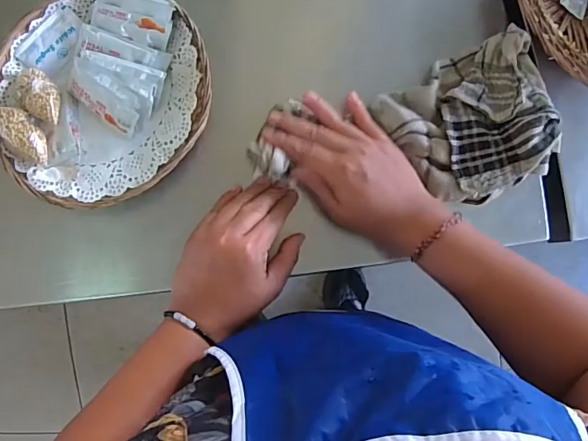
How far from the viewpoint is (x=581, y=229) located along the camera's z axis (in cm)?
47.7

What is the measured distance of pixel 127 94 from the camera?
1.302ft

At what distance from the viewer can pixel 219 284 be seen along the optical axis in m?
0.383

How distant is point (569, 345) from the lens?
314 mm

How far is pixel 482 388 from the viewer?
0.221 meters

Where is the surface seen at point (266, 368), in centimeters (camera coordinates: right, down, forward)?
(-1.8, 9.4, 30.5)

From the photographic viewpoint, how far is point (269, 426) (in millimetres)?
249

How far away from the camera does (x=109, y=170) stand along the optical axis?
0.407 m

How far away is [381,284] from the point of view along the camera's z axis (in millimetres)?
1286

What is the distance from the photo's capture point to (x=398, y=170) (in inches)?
15.97
